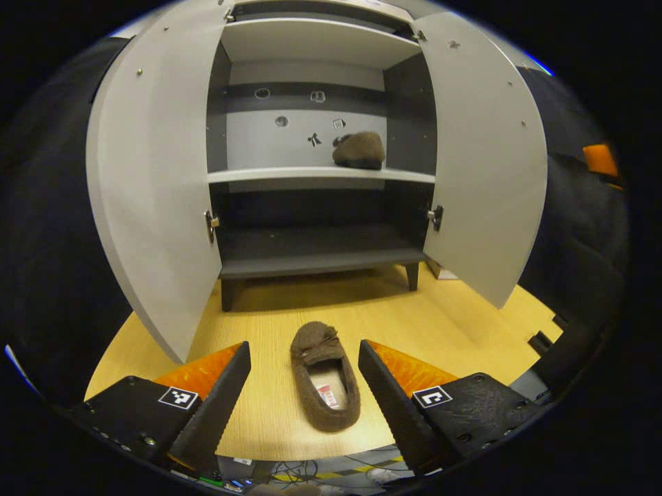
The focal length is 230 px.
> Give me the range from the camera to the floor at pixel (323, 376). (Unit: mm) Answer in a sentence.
That's 280 mm.
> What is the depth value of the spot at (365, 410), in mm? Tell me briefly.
241 mm or so.
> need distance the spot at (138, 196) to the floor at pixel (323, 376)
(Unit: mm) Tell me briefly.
About 345 mm.
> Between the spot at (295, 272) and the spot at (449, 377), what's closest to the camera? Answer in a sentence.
The nearer one is the spot at (449, 377).
